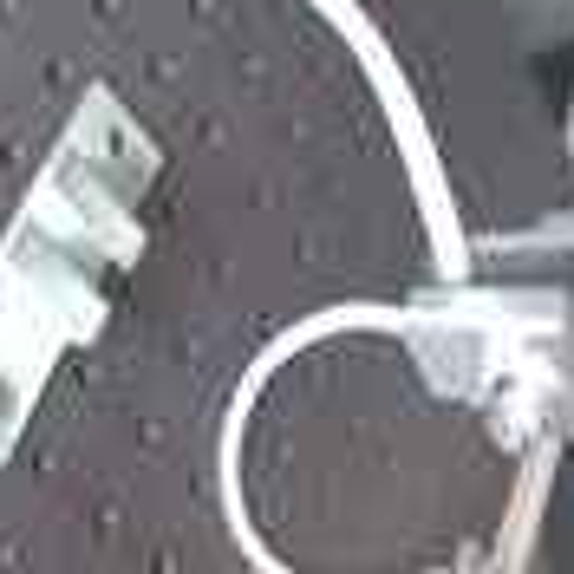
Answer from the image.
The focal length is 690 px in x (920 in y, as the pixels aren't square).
**Using depth, how far is point <251, 192> from point <453, 172>?
(A) 22.1 centimeters
(B) 10.8 centimeters
(C) 5.3 centimeters**
(B) 10.8 centimeters

**What's the length of the vector from point <570, 172> to point <88, 68>?
(A) 45.3 centimeters
(B) 27.9 centimeters
(C) 73.8 centimeters
(D) 17.1 centimeters**
(B) 27.9 centimeters

**How far away from the viewer does point <88, 68> sit?
(A) 20.6 centimeters
(B) 42.2 centimeters
(C) 29.5 centimeters
(D) 14.4 centimeters**
(A) 20.6 centimeters

